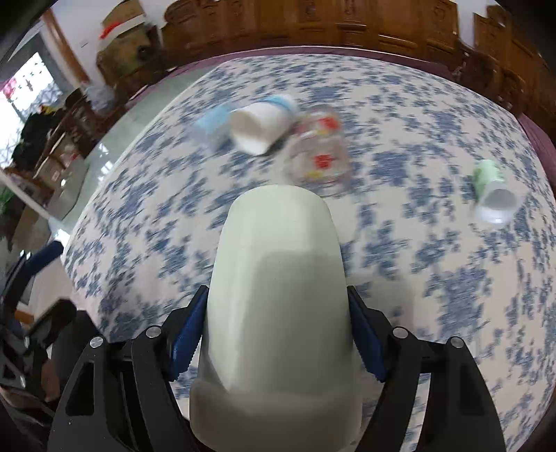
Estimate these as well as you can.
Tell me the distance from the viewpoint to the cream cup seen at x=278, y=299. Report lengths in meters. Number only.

0.084

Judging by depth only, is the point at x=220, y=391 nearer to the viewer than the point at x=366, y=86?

yes

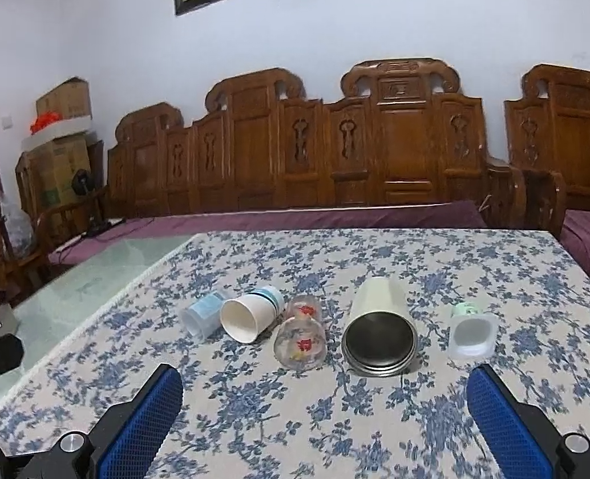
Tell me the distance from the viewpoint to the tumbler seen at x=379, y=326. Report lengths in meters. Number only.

0.390

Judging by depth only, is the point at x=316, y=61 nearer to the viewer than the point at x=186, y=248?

no

